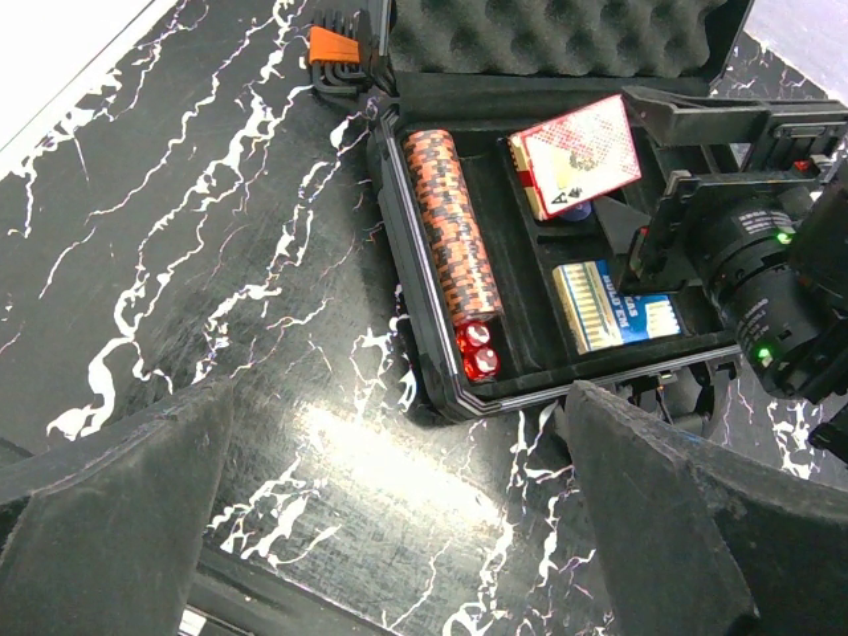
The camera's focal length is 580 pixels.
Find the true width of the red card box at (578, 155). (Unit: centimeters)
8.1

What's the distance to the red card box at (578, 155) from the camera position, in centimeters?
41.7

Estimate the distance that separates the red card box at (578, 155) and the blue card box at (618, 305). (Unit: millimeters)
113

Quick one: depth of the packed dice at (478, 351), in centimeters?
37.9

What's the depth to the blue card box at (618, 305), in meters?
0.416

